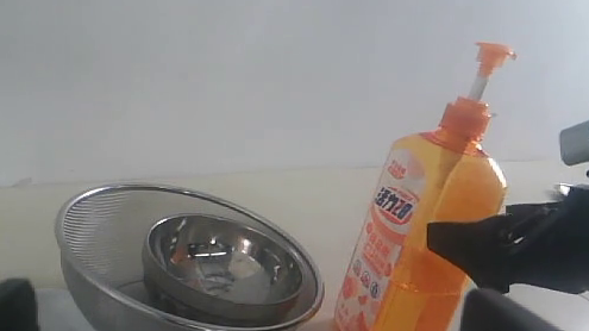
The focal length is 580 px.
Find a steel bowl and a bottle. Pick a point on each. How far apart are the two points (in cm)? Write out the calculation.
Steel bowl: at (104, 224), depth: about 44.9 cm
Bottle: at (400, 293), depth: about 45.5 cm
Gap across the image: about 23.5 cm
Depth gap = 45.5 - 44.9 = 0.6 cm
Straight-line distance = sqrt(gap across the image^2 + depth gap^2) = sqrt(23.5^2 + 0.6^2) = 23.5 cm
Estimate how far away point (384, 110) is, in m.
1.07
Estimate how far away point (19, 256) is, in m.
0.53
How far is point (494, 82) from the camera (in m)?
1.29
